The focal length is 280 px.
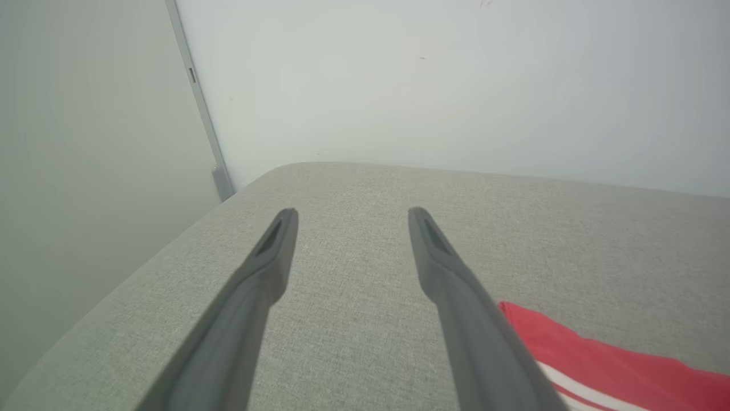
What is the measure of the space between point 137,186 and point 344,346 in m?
0.703

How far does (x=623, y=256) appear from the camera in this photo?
26.7 centimetres

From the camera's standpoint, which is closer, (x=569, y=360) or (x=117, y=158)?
(x=569, y=360)

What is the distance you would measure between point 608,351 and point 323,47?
0.674 m

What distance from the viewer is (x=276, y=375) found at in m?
0.199

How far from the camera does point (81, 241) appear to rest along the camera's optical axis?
1.803 ft

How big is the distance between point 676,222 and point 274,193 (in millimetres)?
526

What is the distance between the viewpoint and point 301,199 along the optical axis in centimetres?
41.1

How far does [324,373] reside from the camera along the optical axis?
19.7 cm

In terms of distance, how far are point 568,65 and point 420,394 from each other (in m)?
0.593

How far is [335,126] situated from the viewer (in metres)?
0.708

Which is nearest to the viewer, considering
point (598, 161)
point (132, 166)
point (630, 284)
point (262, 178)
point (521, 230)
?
point (630, 284)

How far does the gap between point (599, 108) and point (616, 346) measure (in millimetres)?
497

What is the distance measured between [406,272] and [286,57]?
1.987 ft

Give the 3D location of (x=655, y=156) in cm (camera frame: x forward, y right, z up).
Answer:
(52.2, 56.8, 7.7)

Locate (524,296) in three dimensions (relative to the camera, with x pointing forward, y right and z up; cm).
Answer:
(23.7, 13.6, -8.7)

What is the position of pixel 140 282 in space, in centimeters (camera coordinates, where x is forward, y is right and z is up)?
(30.1, -25.4, -9.8)

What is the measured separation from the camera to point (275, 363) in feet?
0.677

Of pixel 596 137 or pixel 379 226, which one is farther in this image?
pixel 596 137

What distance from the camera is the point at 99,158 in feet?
1.849

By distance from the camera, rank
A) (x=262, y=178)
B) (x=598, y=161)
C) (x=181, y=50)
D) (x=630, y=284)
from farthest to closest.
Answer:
1. (x=181, y=50)
2. (x=598, y=161)
3. (x=262, y=178)
4. (x=630, y=284)

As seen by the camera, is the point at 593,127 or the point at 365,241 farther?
the point at 593,127

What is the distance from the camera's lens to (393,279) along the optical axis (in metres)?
0.262
